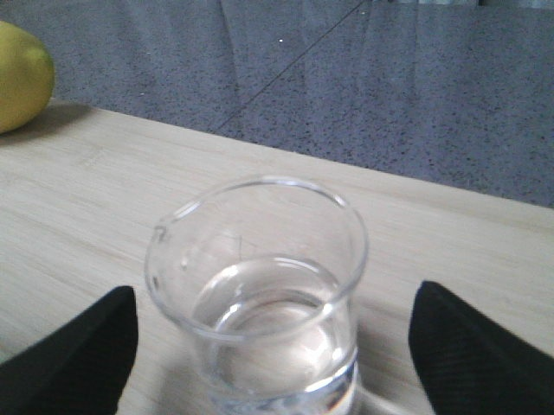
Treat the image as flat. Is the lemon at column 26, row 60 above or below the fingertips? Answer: In the image, the lemon at column 26, row 60 is above the fingertips.
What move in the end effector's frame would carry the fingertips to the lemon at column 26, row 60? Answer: Move the gripper 14.6 cm to the left, 5.8 cm up and 16.4 cm forward.
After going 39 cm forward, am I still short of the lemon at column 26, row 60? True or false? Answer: False
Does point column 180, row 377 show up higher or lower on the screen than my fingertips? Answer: Point column 180, row 377 is lower in the image.
